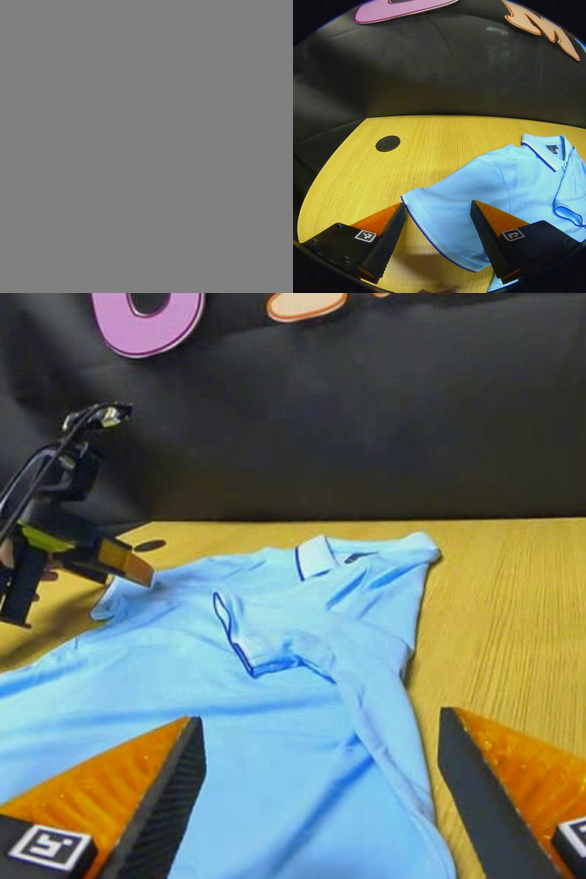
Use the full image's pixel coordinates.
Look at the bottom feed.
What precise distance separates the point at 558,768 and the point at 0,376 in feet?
3.577

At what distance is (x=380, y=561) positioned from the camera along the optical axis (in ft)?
1.592

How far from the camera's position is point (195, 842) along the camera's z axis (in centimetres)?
21.2

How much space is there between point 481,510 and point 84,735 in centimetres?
56.4

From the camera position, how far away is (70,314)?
0.654 meters

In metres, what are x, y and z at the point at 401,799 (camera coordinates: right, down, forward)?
(0.052, 0.124, 0.213)

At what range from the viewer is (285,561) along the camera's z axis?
1.873 feet

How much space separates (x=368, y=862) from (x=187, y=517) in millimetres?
703

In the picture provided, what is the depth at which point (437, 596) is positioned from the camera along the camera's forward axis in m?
0.420

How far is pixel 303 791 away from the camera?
23.8 cm

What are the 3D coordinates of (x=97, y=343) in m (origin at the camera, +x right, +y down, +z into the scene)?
(-0.350, -0.457, 0.667)

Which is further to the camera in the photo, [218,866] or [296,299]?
[296,299]

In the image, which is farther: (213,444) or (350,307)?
(213,444)

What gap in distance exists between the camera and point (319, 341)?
1.826ft

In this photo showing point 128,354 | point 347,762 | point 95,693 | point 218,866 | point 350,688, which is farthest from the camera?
point 128,354

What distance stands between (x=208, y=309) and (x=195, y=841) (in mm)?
718

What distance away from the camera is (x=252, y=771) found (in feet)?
0.845
